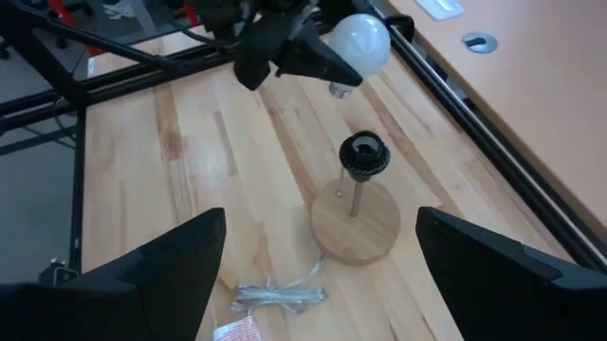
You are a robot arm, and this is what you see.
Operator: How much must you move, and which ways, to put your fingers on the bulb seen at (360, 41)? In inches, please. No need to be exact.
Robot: 2 to the right; 3 up; 8 forward
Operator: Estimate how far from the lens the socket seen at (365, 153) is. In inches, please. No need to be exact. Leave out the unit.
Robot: 13
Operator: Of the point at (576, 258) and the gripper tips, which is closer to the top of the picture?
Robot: the gripper tips
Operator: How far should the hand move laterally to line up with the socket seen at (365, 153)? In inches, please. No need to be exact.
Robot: 2 to the right
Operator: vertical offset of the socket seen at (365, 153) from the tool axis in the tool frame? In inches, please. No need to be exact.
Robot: 2 down
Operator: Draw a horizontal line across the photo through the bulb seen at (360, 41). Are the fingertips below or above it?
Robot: below
